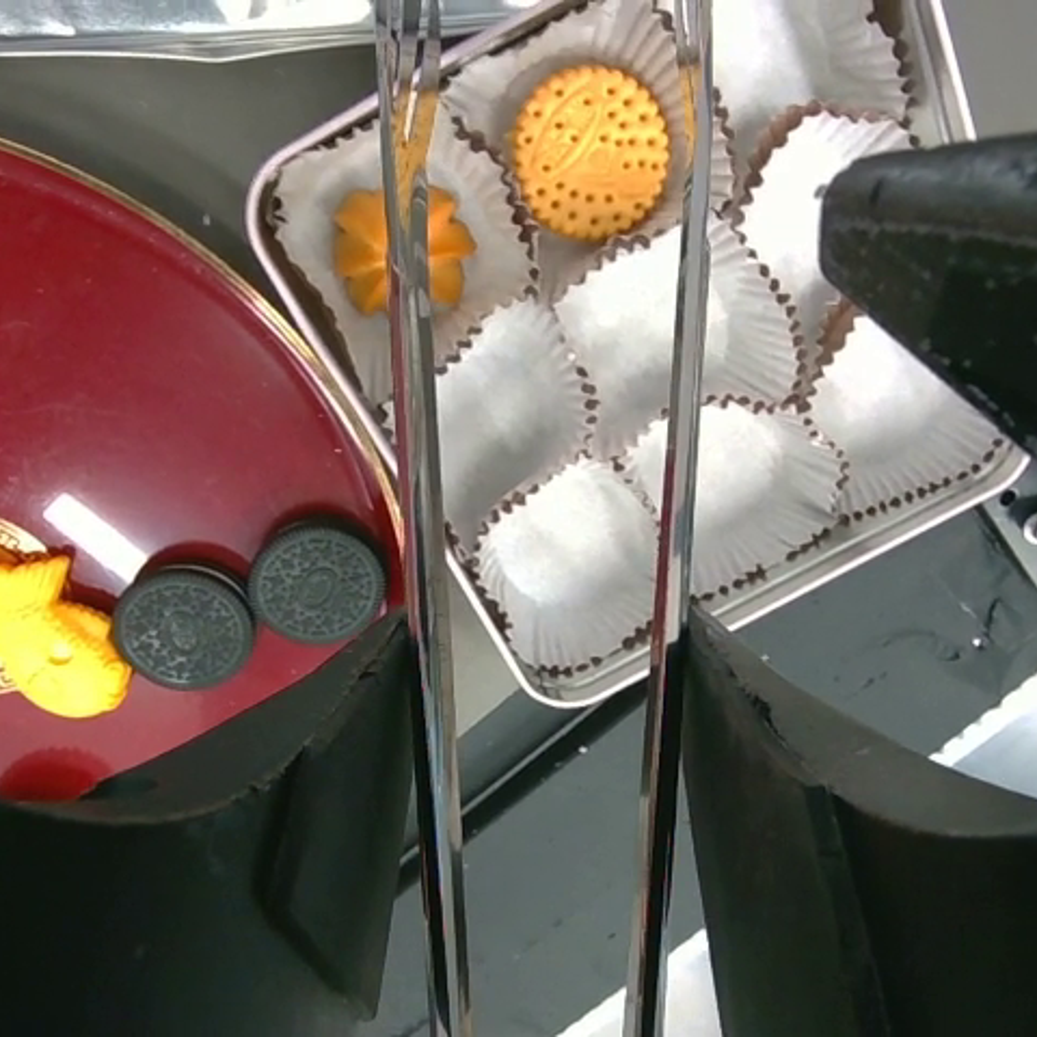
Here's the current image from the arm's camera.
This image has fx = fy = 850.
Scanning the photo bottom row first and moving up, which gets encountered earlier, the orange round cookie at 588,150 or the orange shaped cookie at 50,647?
The orange shaped cookie
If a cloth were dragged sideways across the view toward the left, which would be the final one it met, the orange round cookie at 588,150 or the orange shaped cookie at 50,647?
The orange shaped cookie
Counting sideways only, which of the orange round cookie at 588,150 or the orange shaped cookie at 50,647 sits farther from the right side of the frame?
The orange shaped cookie
